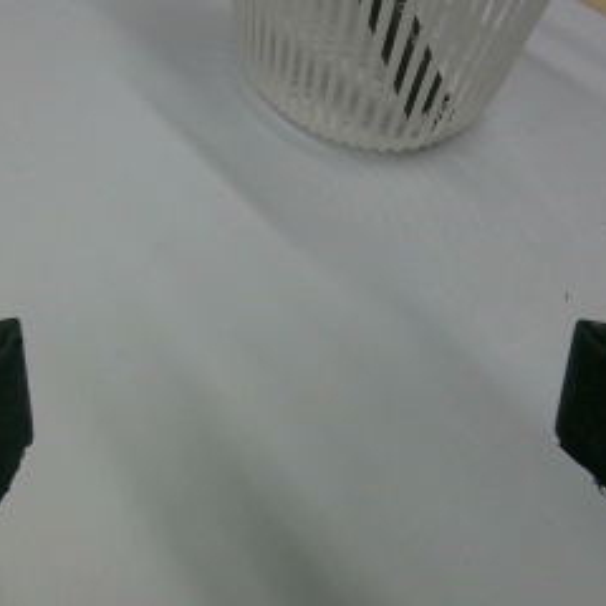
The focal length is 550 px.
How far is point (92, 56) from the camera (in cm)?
27.8
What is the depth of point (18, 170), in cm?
24.2
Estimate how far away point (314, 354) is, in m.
0.200
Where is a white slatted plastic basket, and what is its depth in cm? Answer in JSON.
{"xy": [380, 69], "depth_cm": 20.5}
